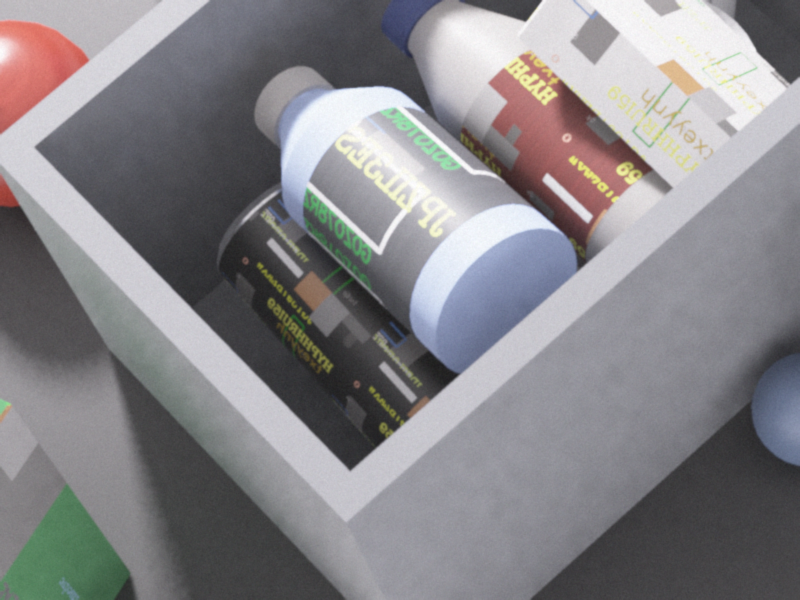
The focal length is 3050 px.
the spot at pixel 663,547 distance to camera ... 1151 mm
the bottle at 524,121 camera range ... 1081 mm
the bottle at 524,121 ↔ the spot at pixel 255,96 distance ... 123 mm
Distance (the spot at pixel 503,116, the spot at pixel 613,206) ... 55 mm
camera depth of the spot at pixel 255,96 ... 1153 mm
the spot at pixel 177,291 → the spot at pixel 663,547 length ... 219 mm
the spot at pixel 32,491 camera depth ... 1080 mm
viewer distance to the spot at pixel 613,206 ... 1063 mm
